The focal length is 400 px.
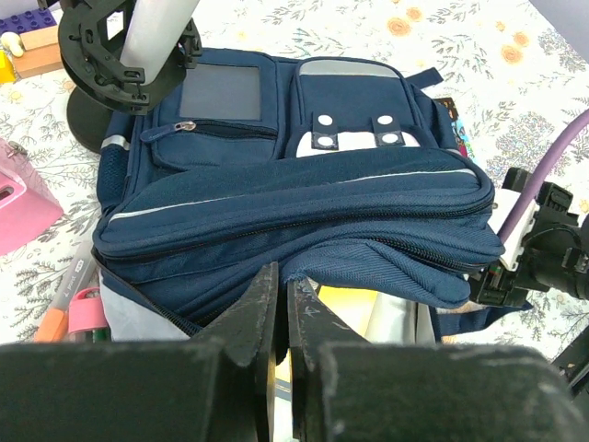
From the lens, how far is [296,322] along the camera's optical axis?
0.295 feet

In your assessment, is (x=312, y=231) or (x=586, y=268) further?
(x=586, y=268)

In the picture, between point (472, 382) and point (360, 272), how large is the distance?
136mm

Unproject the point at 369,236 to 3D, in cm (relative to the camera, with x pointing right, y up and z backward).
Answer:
(3.4, -0.7, -18.1)

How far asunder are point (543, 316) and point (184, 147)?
1.505 feet

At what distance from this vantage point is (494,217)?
0.31m

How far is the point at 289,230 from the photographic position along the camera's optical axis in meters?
0.19

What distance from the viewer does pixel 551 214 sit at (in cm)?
33.6

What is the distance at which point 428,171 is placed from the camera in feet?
0.68

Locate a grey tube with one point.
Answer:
[133,45]

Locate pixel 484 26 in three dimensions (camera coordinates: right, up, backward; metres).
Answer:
(0.294, 0.301, -0.613)

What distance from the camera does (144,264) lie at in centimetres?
19.3

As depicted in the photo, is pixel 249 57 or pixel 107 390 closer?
pixel 107 390

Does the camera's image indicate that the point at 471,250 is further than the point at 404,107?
No

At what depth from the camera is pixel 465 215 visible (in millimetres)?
195

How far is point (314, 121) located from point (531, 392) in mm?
382

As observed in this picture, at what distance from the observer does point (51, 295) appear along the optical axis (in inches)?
15.49

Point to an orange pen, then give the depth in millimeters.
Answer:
[63, 308], 390 millimeters

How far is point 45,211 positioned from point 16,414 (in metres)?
0.43
